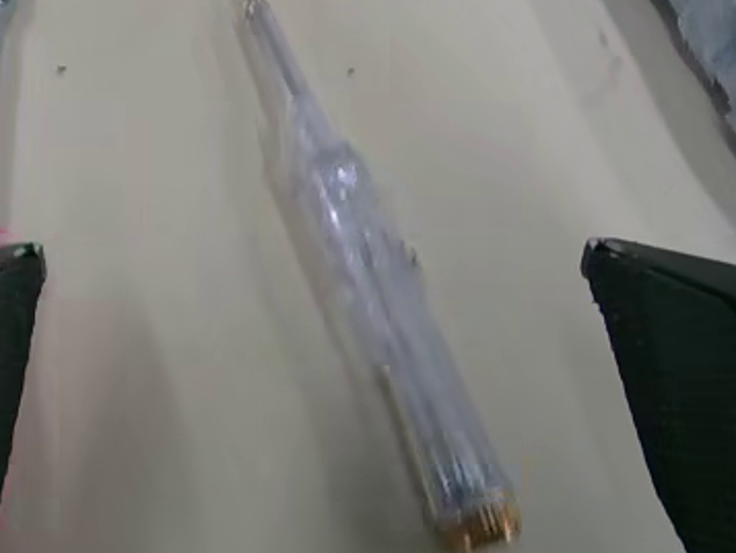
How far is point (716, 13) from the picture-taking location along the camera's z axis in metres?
0.176

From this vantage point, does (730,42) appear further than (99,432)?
Yes

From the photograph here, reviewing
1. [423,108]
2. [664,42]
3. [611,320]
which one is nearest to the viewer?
[611,320]

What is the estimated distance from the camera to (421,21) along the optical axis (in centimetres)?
17.9

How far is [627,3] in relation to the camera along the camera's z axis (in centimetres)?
19.8

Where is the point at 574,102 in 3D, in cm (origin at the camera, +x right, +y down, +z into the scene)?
(4.4, -3.8, 17.9)

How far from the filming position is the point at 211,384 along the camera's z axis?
132 millimetres

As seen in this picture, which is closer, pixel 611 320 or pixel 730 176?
pixel 611 320

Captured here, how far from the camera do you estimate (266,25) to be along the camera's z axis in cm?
16.2

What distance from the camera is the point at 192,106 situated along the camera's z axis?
153 mm

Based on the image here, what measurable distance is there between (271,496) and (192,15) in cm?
9.7

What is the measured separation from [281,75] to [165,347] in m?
0.060

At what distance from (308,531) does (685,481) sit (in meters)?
0.060

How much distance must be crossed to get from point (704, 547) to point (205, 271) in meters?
0.086

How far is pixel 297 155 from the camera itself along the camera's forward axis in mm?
151

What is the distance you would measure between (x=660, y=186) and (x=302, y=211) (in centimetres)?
7.7

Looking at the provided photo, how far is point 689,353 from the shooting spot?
85 millimetres

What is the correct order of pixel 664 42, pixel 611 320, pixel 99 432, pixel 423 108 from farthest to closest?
pixel 664 42 → pixel 423 108 → pixel 99 432 → pixel 611 320

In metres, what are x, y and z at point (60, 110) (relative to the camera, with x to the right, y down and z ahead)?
(-0.058, -0.031, 0.145)

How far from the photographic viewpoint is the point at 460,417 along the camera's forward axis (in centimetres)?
13.5

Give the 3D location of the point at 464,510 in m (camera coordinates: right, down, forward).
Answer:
(0.014, 0.034, 0.127)

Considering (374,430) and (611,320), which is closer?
(611,320)

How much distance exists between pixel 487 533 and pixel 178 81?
9.8 cm
